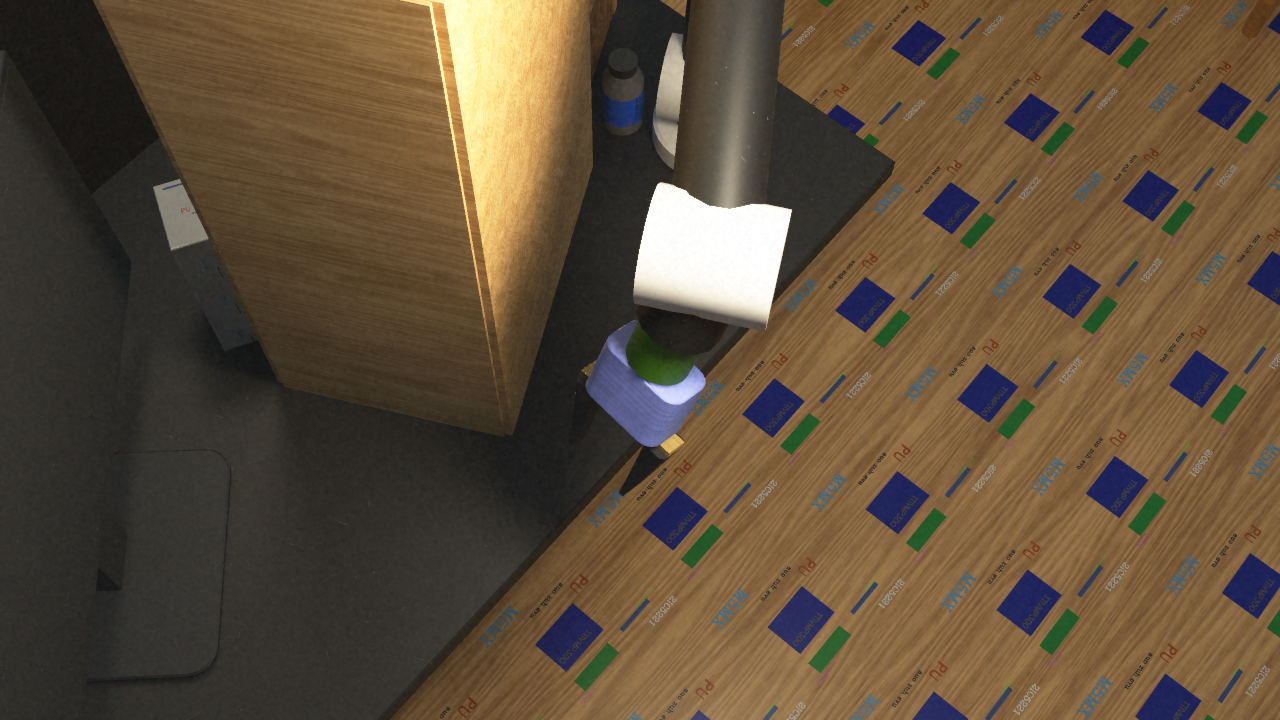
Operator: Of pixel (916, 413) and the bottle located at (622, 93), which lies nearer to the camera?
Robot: The bottle located at (622, 93), I think.
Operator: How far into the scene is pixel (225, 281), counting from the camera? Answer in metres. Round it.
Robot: It's about 1.4 m away.
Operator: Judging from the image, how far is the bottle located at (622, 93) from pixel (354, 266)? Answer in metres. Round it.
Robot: approx 0.5 m
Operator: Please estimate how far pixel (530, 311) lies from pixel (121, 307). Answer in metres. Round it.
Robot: Straight line: 0.4 m.
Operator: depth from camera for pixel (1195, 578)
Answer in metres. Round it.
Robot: Approximately 2.0 m.
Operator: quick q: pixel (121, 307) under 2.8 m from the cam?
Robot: Yes.
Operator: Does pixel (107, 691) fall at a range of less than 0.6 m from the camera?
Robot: No.
